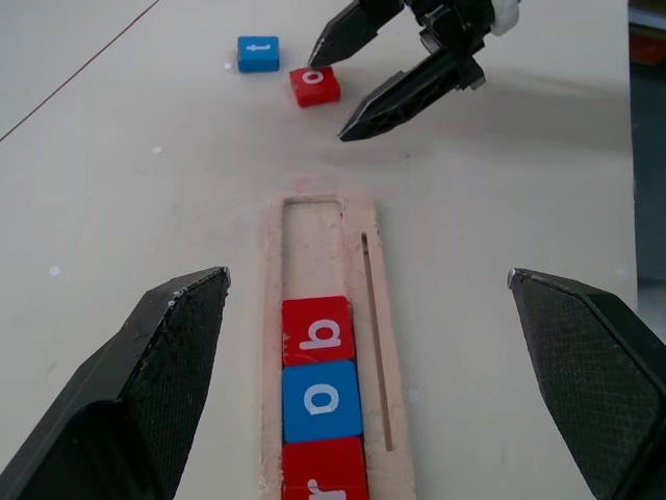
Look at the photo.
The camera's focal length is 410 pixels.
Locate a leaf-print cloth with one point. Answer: No leaf-print cloth in view, so I can't say.
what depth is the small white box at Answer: I can't find the small white box in this picture.
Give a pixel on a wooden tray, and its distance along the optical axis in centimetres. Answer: x=325, y=224, 22.5 centimeters
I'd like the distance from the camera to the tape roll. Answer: I can't find the tape roll in this picture.
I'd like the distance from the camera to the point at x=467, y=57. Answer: It's about 22.0 centimeters away.
